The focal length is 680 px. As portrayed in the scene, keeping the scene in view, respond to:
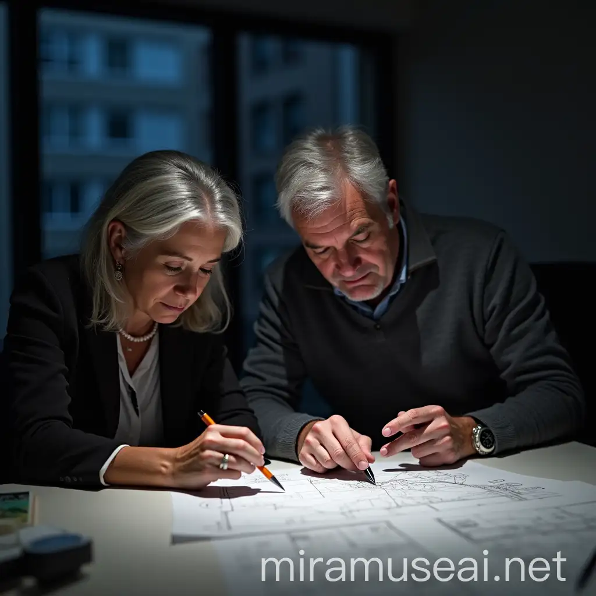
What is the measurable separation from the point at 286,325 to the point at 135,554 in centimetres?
105

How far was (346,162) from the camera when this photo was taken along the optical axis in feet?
5.60

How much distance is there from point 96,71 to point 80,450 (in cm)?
697

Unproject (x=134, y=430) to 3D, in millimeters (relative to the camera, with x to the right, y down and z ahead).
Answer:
(-389, 316, 1632)

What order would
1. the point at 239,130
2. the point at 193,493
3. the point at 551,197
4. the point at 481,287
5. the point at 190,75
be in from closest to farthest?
the point at 193,493 < the point at 481,287 < the point at 551,197 < the point at 239,130 < the point at 190,75

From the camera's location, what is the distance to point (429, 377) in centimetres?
185

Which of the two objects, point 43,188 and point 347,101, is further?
point 347,101

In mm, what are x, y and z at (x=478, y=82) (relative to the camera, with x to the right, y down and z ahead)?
(773, -920, 2926)

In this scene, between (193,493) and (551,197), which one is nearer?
(193,493)

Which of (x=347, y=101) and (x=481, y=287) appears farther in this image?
(x=347, y=101)

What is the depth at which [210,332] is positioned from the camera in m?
1.71

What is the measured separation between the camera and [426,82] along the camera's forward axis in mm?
3234

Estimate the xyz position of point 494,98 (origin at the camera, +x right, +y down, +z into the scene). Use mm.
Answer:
(817, -829, 2846)

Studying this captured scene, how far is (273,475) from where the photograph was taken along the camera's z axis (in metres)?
1.28

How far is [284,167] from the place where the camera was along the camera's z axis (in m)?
1.75

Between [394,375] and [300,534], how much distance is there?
0.92 meters

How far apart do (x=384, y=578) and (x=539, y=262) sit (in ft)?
5.23

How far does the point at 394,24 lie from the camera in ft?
10.6

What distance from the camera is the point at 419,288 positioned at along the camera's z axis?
1.86m

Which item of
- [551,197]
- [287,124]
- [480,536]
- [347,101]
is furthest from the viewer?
[287,124]

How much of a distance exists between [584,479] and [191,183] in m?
1.00

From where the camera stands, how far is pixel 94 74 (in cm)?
761

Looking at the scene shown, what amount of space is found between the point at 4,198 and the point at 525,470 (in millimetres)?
2262
